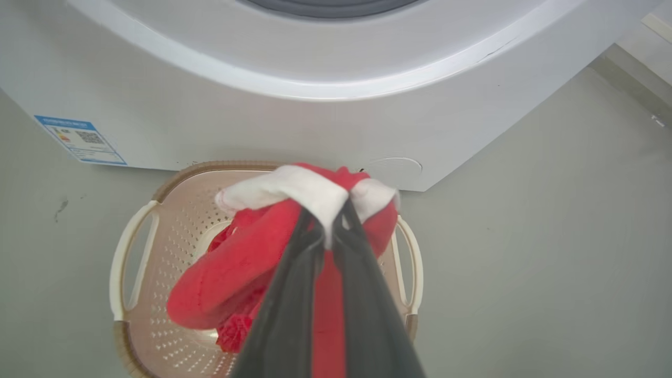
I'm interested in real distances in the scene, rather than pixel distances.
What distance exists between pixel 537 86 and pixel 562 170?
0.620m

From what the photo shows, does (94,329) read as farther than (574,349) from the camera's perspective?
No

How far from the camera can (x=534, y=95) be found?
298 mm

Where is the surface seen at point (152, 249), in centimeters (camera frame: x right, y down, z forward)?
(-20.3, 7.5, 28.5)

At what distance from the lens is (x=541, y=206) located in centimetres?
64.1

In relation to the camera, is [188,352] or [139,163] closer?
[188,352]

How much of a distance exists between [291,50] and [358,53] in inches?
2.75

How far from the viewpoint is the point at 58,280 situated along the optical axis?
0.355 metres

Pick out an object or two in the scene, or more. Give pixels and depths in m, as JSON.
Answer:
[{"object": "basket", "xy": [210, 167], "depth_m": 0.324}]

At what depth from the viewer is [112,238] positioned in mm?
395

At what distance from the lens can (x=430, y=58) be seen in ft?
0.894

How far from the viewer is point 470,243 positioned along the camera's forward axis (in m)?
0.542

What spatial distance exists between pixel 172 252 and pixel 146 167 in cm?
18.0

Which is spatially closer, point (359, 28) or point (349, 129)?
point (359, 28)

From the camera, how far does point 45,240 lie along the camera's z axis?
37.3 centimetres

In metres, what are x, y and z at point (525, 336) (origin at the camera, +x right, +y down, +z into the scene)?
(0.361, 0.290, 0.471)

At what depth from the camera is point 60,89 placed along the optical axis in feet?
0.886

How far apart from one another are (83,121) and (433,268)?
594mm
